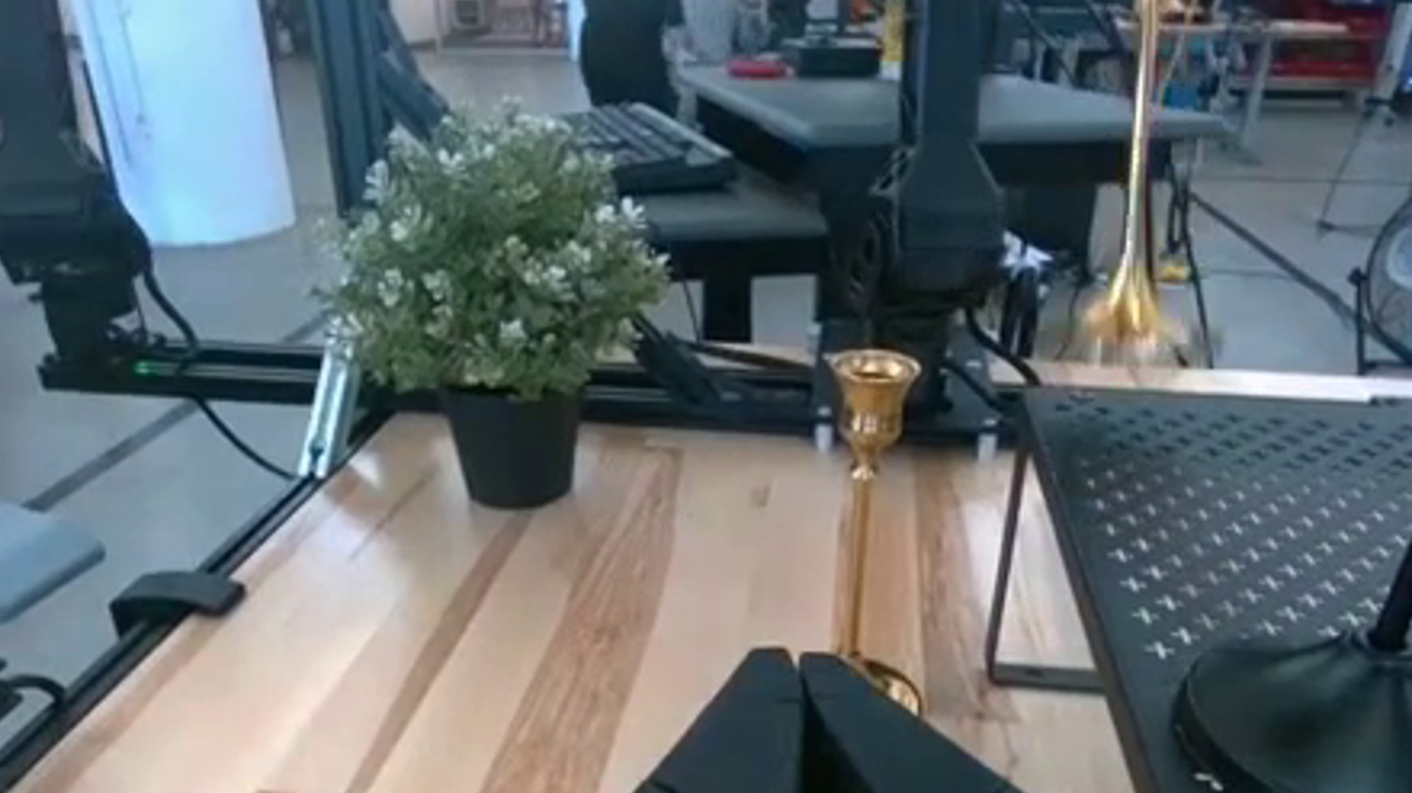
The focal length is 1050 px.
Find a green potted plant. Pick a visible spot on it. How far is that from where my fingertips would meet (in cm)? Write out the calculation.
Where the fingertips would meet: pixel (799, 694), depth ≈ 10.9 cm
Green potted plant: pixel (499, 280), depth ≈ 52.5 cm
Forward = object depth - fingertip depth = 52.5 - 10.9 = 41.6 cm
Right of the fingertips ≈ -11.1 cm
Down from the fingertips ≈ -13.7 cm
Straight-line distance = sqrt(forward^2 + right^2 + down^2) = sqrt(41.6^2 + (-11.1)^2 + (-13.7)^2) = 45.2 cm
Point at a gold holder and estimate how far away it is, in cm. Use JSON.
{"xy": [871, 370], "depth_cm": 39.1}
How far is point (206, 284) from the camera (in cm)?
340.5
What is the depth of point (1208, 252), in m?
3.90
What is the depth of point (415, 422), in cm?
74.5
